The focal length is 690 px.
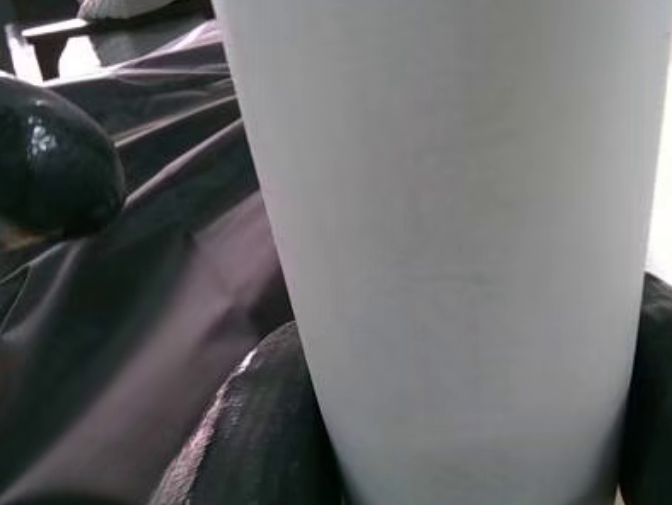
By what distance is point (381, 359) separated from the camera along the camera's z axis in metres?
0.059

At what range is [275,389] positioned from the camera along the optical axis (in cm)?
7.0

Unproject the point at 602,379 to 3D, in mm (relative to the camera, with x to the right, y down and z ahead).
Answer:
(25, 12, 61)

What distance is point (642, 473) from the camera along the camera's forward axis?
0.221 feet

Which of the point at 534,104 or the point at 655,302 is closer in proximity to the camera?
the point at 534,104

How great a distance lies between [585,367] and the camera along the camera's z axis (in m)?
0.059

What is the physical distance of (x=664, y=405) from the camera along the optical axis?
63 millimetres

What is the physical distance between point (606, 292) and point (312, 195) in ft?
0.085

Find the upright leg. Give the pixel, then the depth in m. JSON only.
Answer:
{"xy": [440, 174], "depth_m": 0.052}

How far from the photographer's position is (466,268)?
0.054 metres

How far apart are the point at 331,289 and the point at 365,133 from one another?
0.014 metres

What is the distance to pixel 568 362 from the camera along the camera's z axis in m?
0.058

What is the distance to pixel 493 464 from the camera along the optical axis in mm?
62

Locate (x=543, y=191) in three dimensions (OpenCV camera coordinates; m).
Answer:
(0.016, -0.005, 0.052)

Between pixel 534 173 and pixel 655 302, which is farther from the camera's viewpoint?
pixel 655 302

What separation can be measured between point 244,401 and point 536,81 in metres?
0.041

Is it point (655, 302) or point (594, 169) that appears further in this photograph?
point (655, 302)

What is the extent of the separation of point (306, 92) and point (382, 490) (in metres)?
0.040
